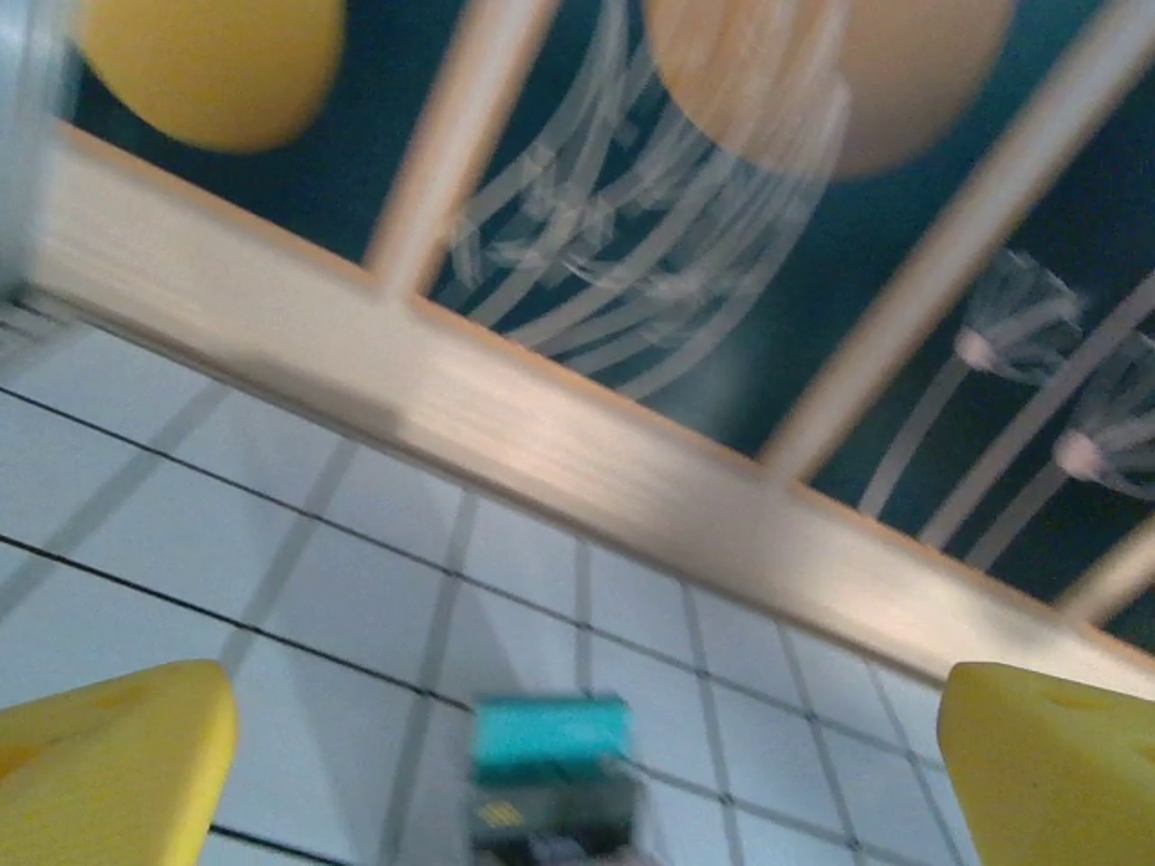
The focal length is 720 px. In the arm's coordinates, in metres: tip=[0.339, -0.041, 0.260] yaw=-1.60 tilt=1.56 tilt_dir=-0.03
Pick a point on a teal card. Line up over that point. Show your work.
Teal card: at (551, 733)
Spot straight below the gripper: below the image
Gap right in the image ≈ 0.084 m
Gap up in the image ≈ 0.163 m
Image right, in the arm's axes = (cos(yaw), sin(yaw)) = (cos(-1.60), sin(-1.60)) = (-0.029, -1.000)
Image up, in the arm's axes = (-sin(yaw), cos(yaw)) = (1.000, -0.029)
Move = gap right * image right + gap up * image up = 0.084 * (-0.029, -1.000) + 0.163 * (1.000, -0.029) = (0.161, -0.089) m
New position = tip + move = (0.339, -0.041) + (0.161, -0.089) = (0.500, -0.130) m
Length of the move = sqrt(0.161^2 + (-0.089)^2) = 0.184 m
Already lined up (within 0.02 m)? 0.184 >= 0.02, so no
